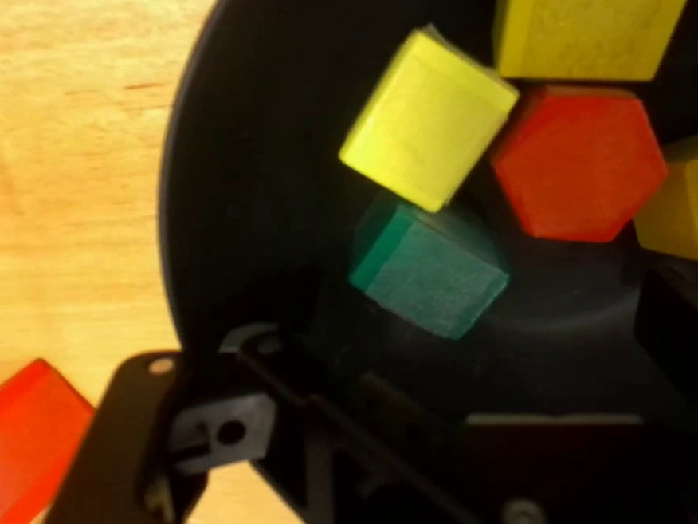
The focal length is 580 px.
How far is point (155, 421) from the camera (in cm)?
9.1
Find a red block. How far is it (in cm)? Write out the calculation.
Location: (580, 167)
Edges: (490, 159), (666, 168)
Size in pixels = √((666 - 490)² + (168 - 159)²) = 176 px
True size ≈ 4.0 cm
Depth = focal length · true size / size in pixels = 580 · 4.0 / 176 = 13.2 cm
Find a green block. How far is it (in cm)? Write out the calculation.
Location: (428, 263)
Edges: (358, 226), (495, 298)
Size in pixels = √((495 - 358)² + (298 - 226)²) = 155 px
True size ≈ 4.1 cm
Depth = focal length · true size / size in pixels = 580 · 4.1 / 155 = 15.3 cm
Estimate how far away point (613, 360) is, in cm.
17.6
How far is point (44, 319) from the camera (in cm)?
20.4
